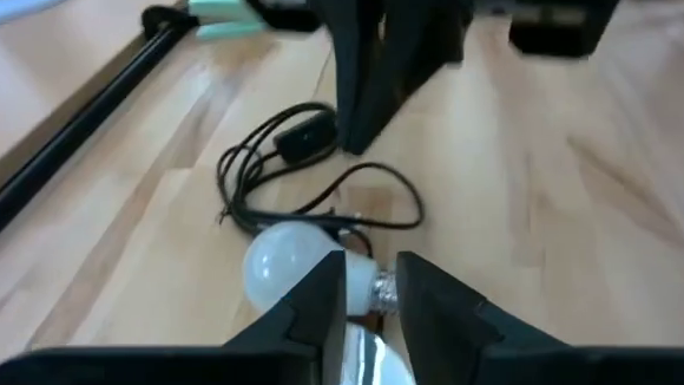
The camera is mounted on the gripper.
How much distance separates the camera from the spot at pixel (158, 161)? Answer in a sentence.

The camera sees the spot at pixel (158, 161) at a depth of 36.6 centimeters.

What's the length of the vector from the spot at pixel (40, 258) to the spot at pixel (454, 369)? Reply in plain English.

Straight-line distance, the spot at pixel (40, 258) to the spot at pixel (454, 369): 34.7 centimeters.

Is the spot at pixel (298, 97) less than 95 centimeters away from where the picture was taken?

yes

